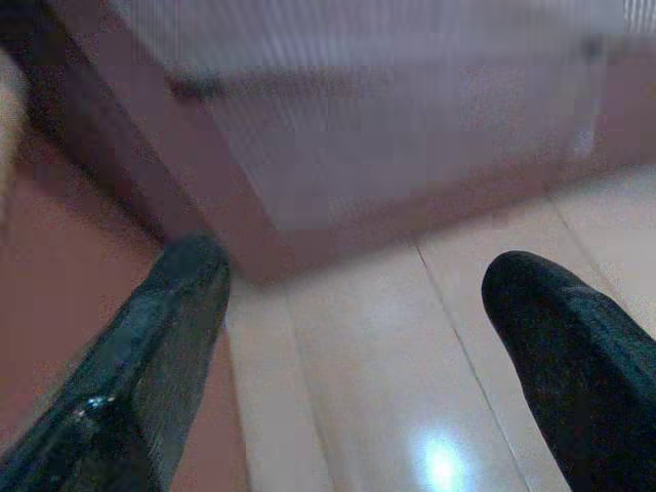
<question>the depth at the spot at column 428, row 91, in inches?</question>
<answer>In camera coordinates, the spot at column 428, row 91 has a depth of 20in.</answer>
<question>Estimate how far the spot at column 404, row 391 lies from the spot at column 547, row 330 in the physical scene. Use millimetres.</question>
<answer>The direct distance between the spot at column 547, row 330 and the spot at column 404, row 391 works out to 680mm.</answer>
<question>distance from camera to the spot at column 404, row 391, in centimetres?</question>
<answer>The spot at column 404, row 391 is at a depth of 71cm.</answer>
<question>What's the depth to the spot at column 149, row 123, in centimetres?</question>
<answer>The spot at column 149, row 123 appears at a camera distance of 43cm.</answer>
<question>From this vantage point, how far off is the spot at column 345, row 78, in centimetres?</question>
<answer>The distance from the camera to the spot at column 345, row 78 is 45cm.</answer>
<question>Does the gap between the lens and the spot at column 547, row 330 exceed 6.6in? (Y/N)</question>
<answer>N</answer>
